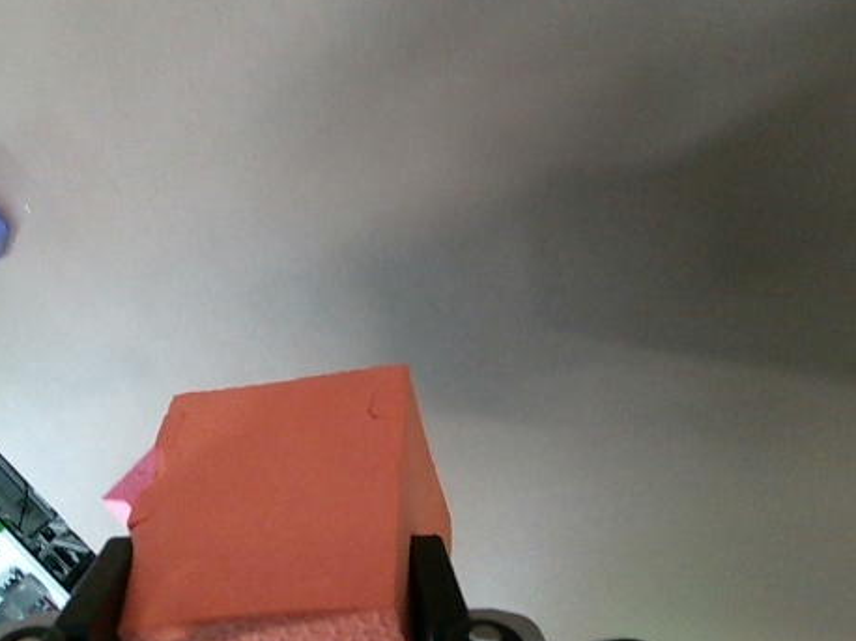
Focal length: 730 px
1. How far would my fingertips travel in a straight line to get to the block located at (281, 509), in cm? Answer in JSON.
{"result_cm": 2.8}
